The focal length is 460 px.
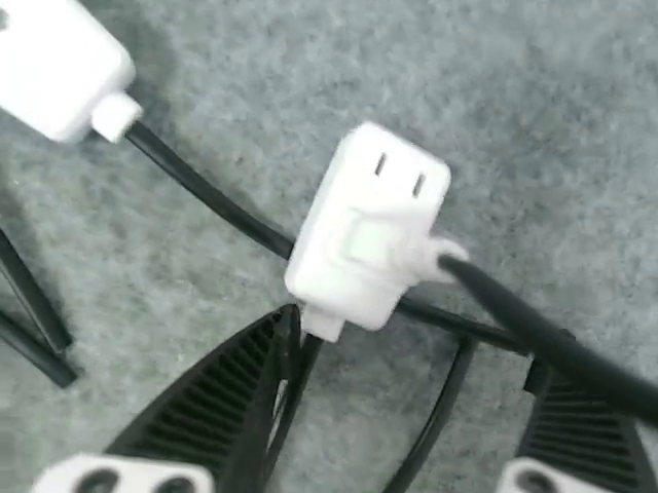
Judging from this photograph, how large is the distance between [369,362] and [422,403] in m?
0.024

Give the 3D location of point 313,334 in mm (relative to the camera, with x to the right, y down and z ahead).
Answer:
(-8, 26, 140)

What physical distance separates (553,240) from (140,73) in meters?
0.140

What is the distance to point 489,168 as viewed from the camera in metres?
0.153

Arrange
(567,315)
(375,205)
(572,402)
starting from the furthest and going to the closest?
(567,315) → (375,205) → (572,402)

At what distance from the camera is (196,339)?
0.450ft

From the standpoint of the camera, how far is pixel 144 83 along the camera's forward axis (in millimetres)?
129

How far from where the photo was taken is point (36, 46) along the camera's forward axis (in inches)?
4.09

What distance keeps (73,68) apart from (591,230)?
0.163 meters

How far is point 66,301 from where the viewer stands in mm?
129

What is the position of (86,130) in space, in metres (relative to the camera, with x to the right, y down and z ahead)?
(-0.062, -0.029, 0.115)

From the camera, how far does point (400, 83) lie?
14.5 centimetres

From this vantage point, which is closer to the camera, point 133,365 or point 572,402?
point 572,402

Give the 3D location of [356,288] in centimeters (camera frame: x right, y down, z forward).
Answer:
(0.5, 1.1, 12.3)

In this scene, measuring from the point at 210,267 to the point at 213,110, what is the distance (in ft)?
0.149

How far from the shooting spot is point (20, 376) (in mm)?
128

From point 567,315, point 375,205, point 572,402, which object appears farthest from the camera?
point 567,315

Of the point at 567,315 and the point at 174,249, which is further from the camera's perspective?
the point at 567,315

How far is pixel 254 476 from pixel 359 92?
0.108 meters

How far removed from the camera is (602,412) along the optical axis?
0.299 feet

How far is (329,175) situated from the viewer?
0.129 m

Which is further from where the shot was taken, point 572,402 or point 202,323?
point 202,323

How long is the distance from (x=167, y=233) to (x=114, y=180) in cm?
2.0
